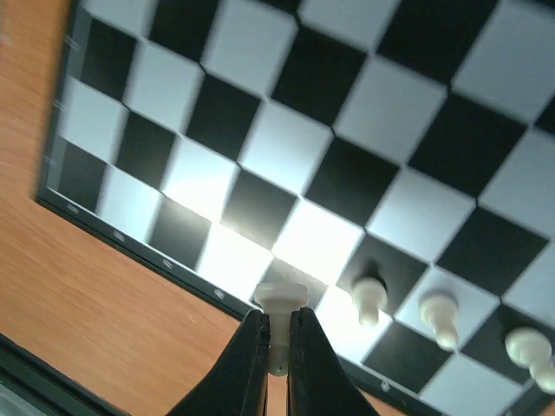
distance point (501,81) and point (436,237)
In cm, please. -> Straight line: 6.3cm.
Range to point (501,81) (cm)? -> Maybe 11.9cm.
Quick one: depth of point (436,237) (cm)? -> It's about 14.0cm away.
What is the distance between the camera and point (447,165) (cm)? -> That's 13.2cm.
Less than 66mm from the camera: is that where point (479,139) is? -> no
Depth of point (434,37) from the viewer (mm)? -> Looks like 121mm.
